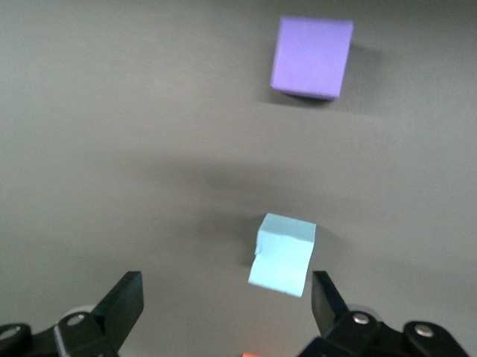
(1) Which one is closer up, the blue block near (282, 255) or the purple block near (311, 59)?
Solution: the purple block
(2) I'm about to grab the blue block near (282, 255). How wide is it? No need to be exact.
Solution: roughly 6cm
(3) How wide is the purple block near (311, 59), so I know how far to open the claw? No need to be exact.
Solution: roughly 6cm
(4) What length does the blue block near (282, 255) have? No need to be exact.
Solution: roughly 8cm
